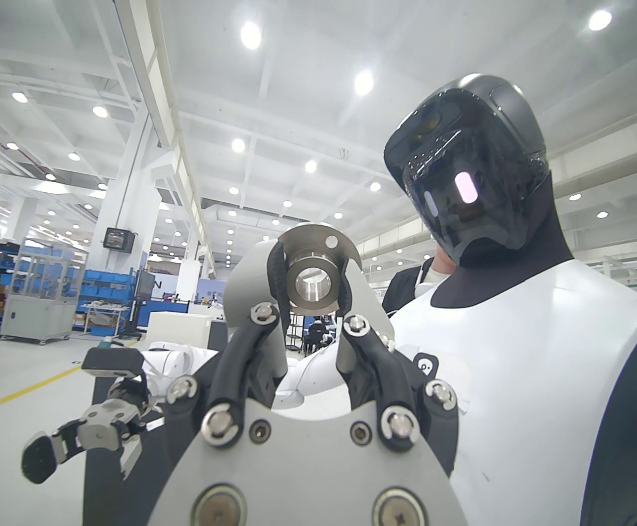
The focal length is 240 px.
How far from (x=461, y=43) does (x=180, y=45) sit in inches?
182.51

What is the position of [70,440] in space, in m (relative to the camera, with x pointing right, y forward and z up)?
(-0.321, 0.282, -0.232)

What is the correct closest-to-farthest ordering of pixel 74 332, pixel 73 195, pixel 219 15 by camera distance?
pixel 219 15 < pixel 74 332 < pixel 73 195

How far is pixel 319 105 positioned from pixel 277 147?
1316 mm

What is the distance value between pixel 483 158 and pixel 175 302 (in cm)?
796.4

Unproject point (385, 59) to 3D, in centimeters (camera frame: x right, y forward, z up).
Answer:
(124.8, 377.4, 344.1)

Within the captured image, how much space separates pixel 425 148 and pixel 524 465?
12.88 inches

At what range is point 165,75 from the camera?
4.086 meters

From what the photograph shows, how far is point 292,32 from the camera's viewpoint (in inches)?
140.32

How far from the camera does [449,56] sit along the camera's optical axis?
360.5cm

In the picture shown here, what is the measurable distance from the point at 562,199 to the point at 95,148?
10.693 metres

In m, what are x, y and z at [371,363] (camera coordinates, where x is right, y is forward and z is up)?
(0.020, 0.076, -0.031)

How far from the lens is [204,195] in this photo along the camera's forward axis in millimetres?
7393

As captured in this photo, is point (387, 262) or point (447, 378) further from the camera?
point (387, 262)

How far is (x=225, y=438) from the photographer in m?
0.056

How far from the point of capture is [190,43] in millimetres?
3815

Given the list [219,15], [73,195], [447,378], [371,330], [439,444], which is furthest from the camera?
[73,195]

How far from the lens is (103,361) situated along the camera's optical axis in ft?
0.984

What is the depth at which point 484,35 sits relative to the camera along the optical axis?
3.245 metres

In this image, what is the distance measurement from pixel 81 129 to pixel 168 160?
2001 millimetres

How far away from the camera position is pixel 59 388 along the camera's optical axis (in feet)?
8.267

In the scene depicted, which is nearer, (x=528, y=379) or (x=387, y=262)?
(x=528, y=379)
